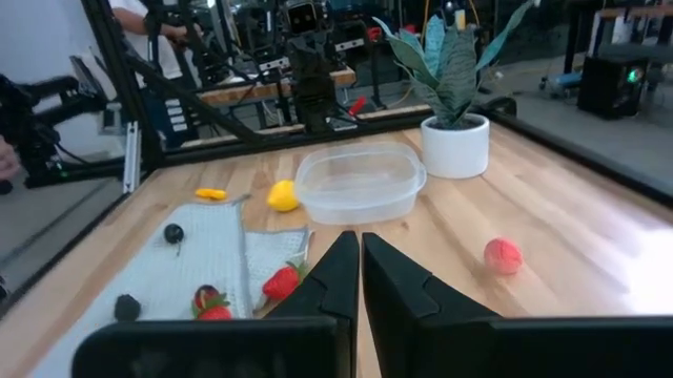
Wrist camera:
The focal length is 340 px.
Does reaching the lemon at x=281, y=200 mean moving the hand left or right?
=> Left, that's it.
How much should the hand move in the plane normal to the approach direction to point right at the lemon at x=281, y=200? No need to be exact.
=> It's 8 centimeters left and 12 centimeters down.
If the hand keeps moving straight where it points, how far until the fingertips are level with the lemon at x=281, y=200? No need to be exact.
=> Roughly 33 centimeters.
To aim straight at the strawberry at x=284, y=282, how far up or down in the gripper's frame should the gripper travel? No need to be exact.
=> That's 13 centimeters down, gripper frame.
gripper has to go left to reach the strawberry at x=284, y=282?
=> yes
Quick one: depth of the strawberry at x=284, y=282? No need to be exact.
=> Estimated at 31 centimeters.
